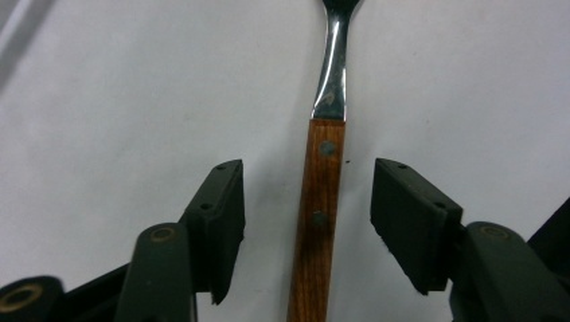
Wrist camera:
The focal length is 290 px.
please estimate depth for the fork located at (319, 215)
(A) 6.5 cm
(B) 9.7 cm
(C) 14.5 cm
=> B
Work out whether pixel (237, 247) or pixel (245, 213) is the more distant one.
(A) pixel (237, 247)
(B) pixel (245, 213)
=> B
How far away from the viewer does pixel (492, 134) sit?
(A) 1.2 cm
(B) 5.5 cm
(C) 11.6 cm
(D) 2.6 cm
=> C
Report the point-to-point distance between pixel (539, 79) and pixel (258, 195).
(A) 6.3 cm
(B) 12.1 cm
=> B
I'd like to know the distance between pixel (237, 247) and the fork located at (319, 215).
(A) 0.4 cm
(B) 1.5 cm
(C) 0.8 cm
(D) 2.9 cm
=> D
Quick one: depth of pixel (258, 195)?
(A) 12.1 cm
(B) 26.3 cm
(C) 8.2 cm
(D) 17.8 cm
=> A
